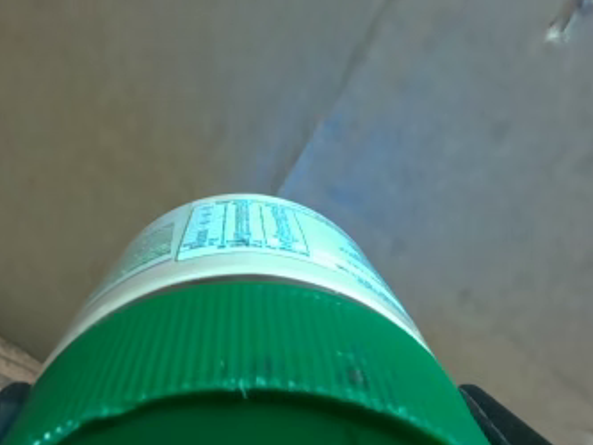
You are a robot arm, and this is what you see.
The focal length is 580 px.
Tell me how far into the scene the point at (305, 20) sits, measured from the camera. Approx. 0.173m.
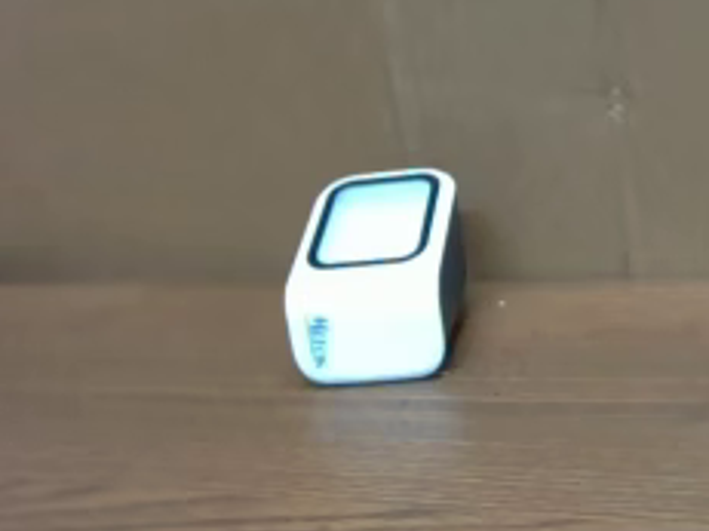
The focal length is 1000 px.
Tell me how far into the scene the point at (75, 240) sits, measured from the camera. Approx. 0.870m.
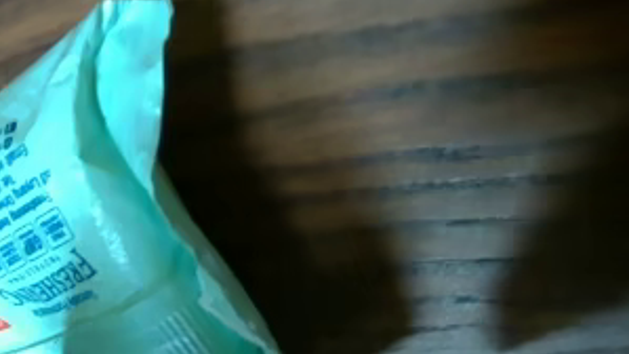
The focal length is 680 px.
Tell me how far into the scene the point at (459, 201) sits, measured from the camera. Approx. 0.097m.
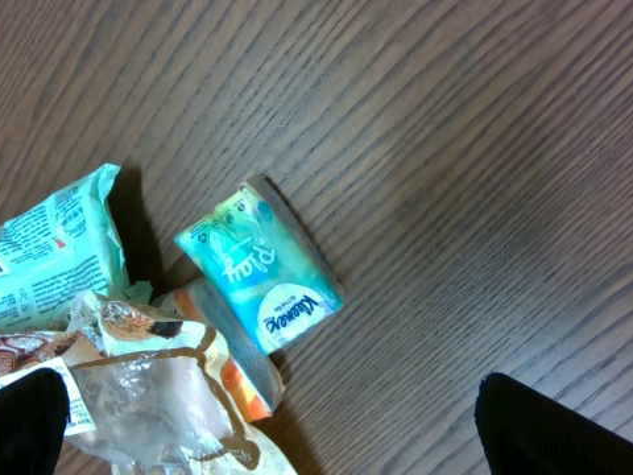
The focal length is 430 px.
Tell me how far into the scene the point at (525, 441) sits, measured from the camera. Approx. 0.081m.
